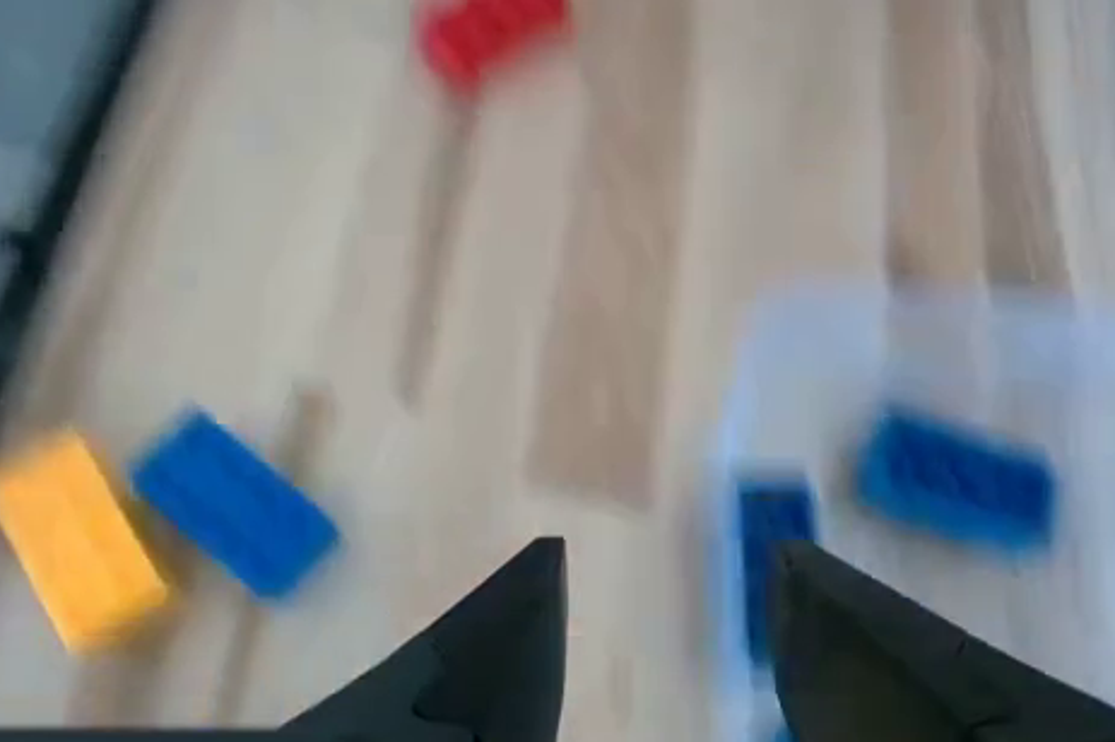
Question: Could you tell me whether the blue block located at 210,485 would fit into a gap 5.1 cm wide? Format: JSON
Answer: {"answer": true}

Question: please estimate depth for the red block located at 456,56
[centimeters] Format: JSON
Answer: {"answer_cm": 31.9}

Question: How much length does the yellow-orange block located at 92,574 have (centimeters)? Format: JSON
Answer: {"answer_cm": 6.6}

